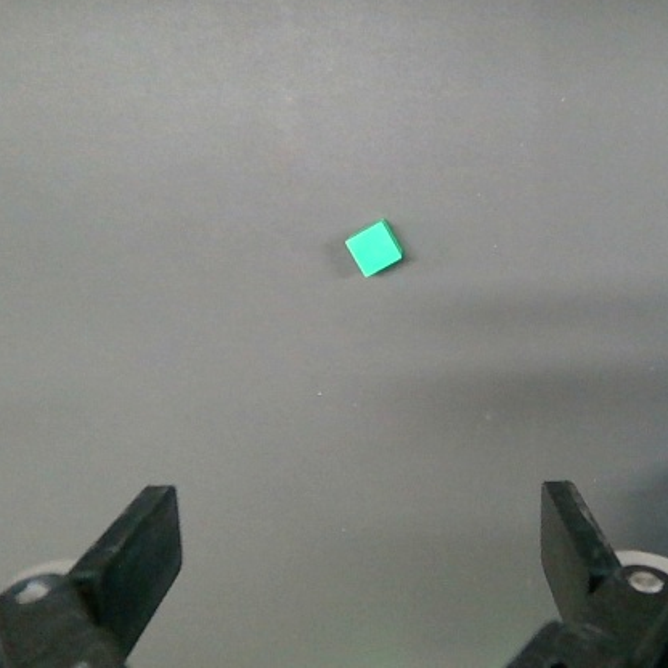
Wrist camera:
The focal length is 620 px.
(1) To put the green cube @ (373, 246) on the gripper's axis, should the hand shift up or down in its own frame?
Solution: Up
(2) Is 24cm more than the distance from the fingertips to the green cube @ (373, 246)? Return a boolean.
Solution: False
